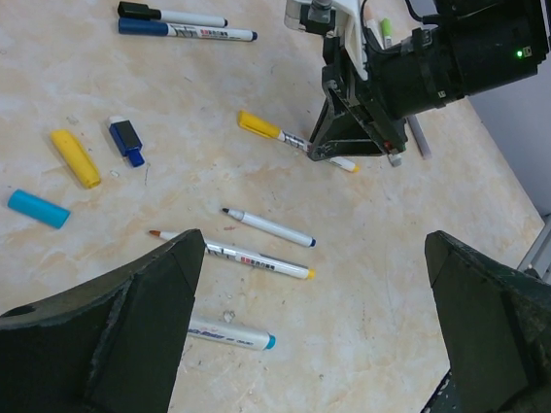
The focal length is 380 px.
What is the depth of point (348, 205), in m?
0.392
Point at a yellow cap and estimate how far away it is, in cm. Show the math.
Location: (69, 147)
Endpoints: (57, 130), (96, 185)
Size in pixels = √((96 − 57)² + (185 − 130)²) = 67 px
Actual size ≈ 4.3 cm
Distance = focal length × actual size ÷ size in pixels = 380 × 4.3 ÷ 67 = 24.4 cm
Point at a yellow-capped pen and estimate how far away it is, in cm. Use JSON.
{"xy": [251, 122], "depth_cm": 34.9}
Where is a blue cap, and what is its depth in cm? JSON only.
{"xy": [21, 201], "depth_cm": 22.0}
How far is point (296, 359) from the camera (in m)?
0.291
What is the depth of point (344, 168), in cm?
40.8
